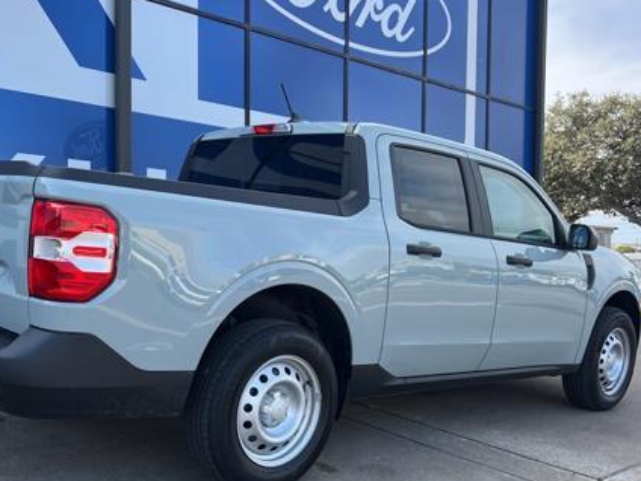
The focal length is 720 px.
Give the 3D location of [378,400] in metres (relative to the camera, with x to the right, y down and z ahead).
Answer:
(0.45, 1.24, 5.56)

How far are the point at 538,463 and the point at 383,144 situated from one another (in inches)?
82.7

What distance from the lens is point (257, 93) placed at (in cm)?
994

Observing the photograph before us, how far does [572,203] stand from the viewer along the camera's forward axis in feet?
110

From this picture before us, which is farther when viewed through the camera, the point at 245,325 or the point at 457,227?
the point at 457,227

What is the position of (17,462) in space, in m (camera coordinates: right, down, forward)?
(-1.58, 1.15, 3.58)

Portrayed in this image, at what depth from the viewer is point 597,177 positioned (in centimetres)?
3202

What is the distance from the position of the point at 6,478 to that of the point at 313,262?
6.01 feet

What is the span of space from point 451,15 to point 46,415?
11855mm

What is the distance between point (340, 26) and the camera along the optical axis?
11.1 metres

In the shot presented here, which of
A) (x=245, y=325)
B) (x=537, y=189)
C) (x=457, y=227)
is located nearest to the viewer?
(x=245, y=325)

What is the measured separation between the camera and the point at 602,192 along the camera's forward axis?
32709 mm

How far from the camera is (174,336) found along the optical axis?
9.67 ft

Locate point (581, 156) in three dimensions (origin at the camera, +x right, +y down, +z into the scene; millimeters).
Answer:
(10991, -3505, 31495)

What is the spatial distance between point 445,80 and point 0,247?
10953mm

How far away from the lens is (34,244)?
275 cm

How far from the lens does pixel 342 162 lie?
155 inches

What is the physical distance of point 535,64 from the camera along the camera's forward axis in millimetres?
15109

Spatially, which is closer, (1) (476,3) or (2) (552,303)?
(2) (552,303)

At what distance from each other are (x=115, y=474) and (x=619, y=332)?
4.12m

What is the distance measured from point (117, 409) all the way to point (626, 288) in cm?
437

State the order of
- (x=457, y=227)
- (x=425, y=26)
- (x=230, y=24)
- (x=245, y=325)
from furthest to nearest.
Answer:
(x=425, y=26)
(x=230, y=24)
(x=457, y=227)
(x=245, y=325)

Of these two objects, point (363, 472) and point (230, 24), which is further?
point (230, 24)
